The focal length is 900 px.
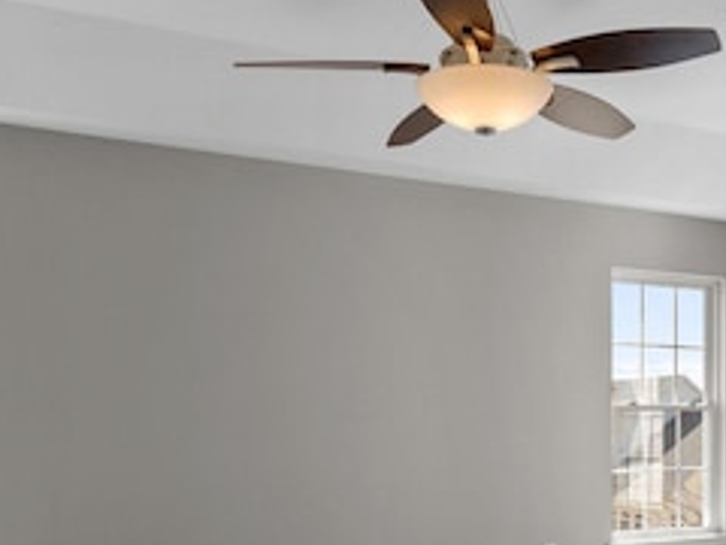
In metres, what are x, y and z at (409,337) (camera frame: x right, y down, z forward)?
(0.27, 0.36, 4.94)

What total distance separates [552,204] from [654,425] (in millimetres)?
1521

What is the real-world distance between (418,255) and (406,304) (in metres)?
0.28

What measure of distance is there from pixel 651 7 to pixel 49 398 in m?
3.14

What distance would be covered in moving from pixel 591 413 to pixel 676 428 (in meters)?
0.69

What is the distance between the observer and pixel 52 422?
14.5 feet

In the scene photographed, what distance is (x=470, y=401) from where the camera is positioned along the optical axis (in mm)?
4978

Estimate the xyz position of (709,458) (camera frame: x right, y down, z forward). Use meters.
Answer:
(2.23, 1.19, 5.45)

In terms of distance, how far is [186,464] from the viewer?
4.56 metres

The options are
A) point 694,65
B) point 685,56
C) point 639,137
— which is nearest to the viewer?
point 685,56

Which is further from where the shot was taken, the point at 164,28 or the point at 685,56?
the point at 164,28

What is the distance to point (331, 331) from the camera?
4.83 m

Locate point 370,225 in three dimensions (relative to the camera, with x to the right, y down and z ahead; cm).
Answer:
(7, -23, 497)

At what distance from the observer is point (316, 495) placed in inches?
184

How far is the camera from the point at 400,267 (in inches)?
196

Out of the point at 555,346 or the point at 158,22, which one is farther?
the point at 555,346

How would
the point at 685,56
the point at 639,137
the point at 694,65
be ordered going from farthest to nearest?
the point at 639,137, the point at 694,65, the point at 685,56

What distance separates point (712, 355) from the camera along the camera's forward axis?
5.58 meters

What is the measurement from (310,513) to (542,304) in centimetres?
176

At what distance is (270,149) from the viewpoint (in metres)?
4.71

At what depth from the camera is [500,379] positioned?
16.6 ft

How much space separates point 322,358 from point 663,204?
2.25m
